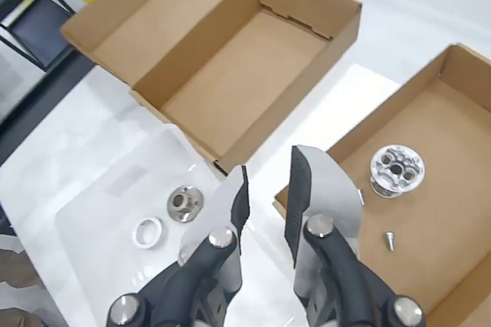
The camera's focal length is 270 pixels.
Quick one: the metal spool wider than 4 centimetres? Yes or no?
yes
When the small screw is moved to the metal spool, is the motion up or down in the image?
up
